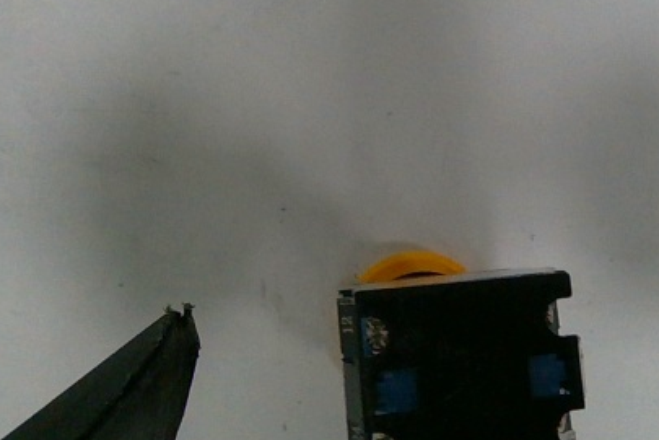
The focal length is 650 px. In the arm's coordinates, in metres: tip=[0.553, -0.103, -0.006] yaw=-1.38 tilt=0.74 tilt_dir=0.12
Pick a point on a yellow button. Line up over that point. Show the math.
Yellow button: at (412, 264)
Going straight down, the gripper lands at: (443, 317)
Offset right in the image ≈ 0.001 m
Offset up in the image ≈ 0.013 m
Image right, in the arm's axes = (cos(yaw), sin(yaw)) = (cos(-1.38), sin(-1.38)) = (0.190, -0.982)
Image up, in the arm's axes = (-sin(yaw), cos(yaw)) = (0.982, 0.190)
Move = offset right · image right + offset up · image up = 0.001 · (0.190, -0.982) + 0.013 · (0.982, 0.190) = (0.013, 0.001) m
Goal = tip + move = (0.553, -0.103) + (0.013, 0.001) = (0.566, -0.102) m
Length of the move = √(0.013² + 0.001²) = 0.013 m
Lined up already (within 0.02 m)? 0.013 < 0.02, so yes
